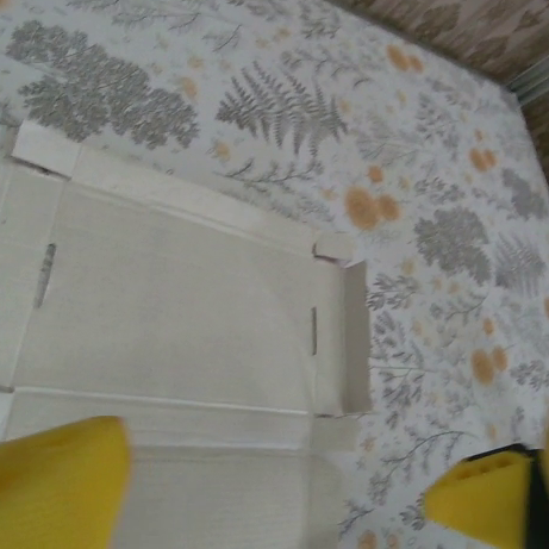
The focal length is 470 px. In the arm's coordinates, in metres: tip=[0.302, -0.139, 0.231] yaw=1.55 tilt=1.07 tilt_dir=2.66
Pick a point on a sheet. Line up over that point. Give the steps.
Sheet: pixel (179, 312)
Spot straight below the gripper: (80, 470)
Offset right in the picture ≈ 0.042 m
Offset up in the picture ≈ 0.098 m
Picture right, in the arm's axes = (cos(yaw), sin(yaw)) = (cos(1.55), sin(1.55)) = (0.021, 1.000)
Picture up, in the arm's axes = (-sin(yaw), cos(yaw)) = (-1.000, 0.021)
Move = offset right × picture right + offset up × picture up = 0.042 × (0.021, 1.000) + 0.098 × (-1.000, 0.021) = (-0.097, 0.044) m
Target = tip + move = (0.302, -0.139) + (-0.097, 0.044) = (0.205, -0.095) m
Distance to move = √((-0.097)² + 0.044²) = 0.107 m
Lined up before moving (within 0.02 m)? 0.107 ≥ 0.02, so no
